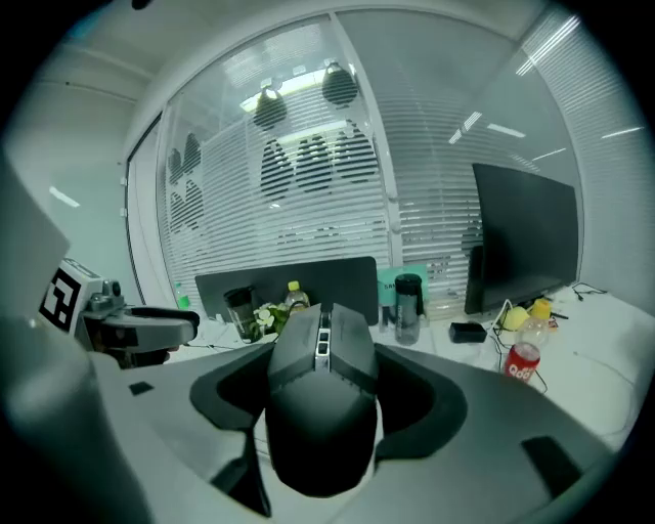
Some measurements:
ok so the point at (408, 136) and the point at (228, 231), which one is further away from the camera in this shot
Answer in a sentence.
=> Between the point at (408, 136) and the point at (228, 231), the object deeper in the scene is the point at (228, 231).
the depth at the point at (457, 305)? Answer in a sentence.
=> The distance from the camera to the point at (457, 305) is 418 mm.
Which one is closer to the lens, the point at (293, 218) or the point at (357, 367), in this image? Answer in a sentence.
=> Of the point at (293, 218) and the point at (357, 367), the lower depth value goes to the point at (357, 367).
